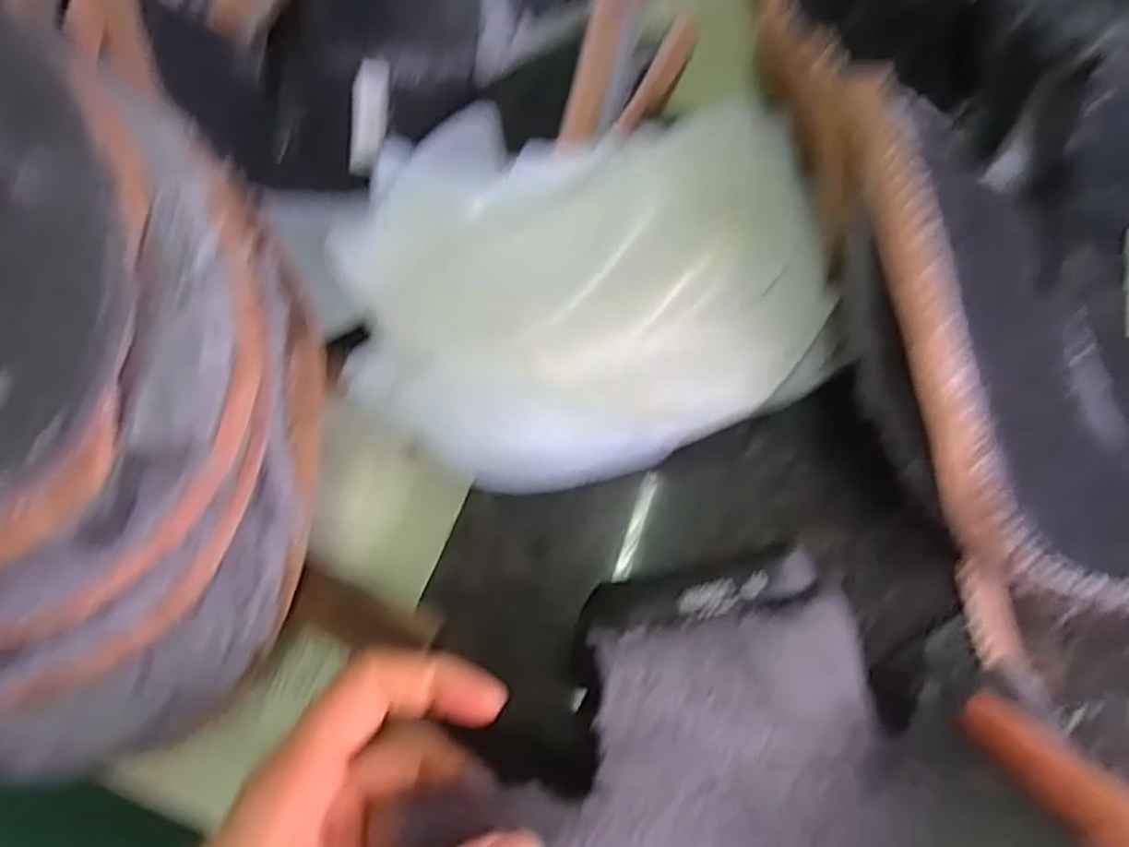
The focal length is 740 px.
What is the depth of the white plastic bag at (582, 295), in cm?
31.8
